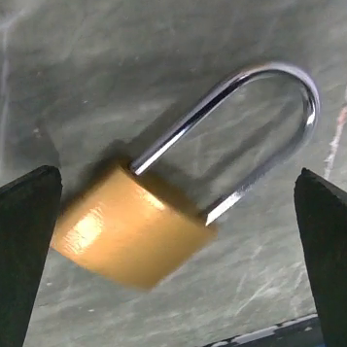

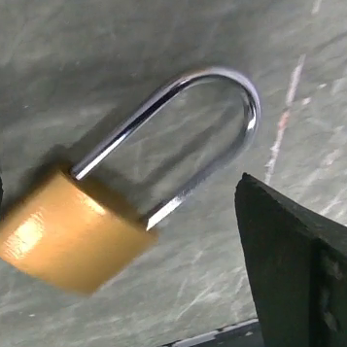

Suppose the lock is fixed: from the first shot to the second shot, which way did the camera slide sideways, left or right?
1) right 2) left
1
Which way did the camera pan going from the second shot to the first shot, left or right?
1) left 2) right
1
